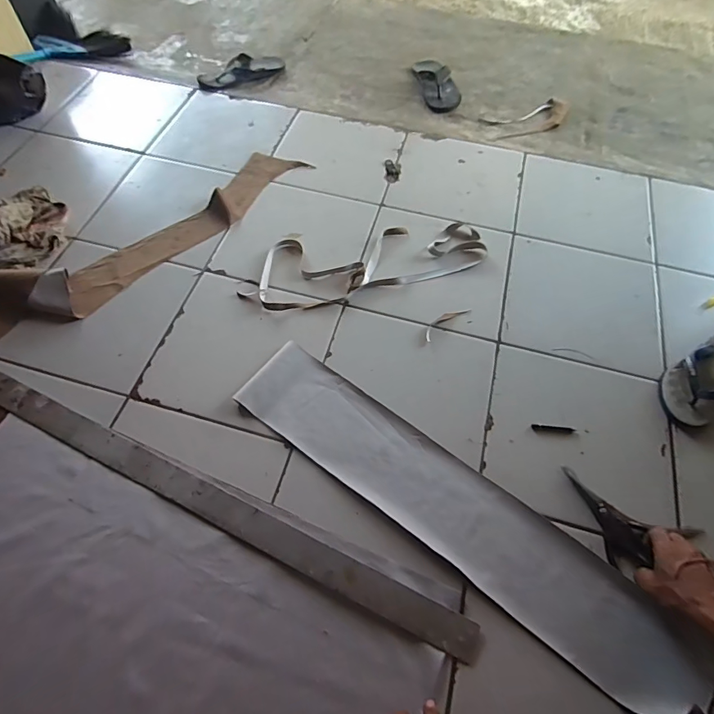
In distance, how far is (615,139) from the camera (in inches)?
47.84

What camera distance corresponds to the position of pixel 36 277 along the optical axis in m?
0.798

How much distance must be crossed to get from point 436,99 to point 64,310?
1.089 meters

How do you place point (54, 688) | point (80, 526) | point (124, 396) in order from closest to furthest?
point (54, 688) → point (80, 526) → point (124, 396)

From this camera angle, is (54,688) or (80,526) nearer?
(54,688)

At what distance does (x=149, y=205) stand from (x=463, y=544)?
94.3 cm

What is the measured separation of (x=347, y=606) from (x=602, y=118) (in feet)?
4.637

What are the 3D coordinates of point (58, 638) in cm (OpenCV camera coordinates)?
(-38.7, 36.5, 52.1)

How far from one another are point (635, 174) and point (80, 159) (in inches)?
52.07

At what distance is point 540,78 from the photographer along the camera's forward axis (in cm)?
134.5

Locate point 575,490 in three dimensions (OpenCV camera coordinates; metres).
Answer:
(0.336, 0.209, 0.666)

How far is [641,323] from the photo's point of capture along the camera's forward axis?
857mm

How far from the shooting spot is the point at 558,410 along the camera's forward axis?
746 mm

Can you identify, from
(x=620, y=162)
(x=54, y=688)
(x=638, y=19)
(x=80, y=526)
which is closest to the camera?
(x=54, y=688)

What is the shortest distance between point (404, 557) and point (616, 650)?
0.289 m

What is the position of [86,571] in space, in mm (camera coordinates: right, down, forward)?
(-379, 301, 569)

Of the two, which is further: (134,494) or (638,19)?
(638,19)

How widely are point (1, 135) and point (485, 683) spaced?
1.529 m

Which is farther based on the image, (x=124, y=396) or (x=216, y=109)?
(x=216, y=109)

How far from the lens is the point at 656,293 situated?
0.890 m

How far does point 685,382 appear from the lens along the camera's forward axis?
0.753m

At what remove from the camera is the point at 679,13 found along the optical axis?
1993 millimetres

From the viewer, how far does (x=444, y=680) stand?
529mm
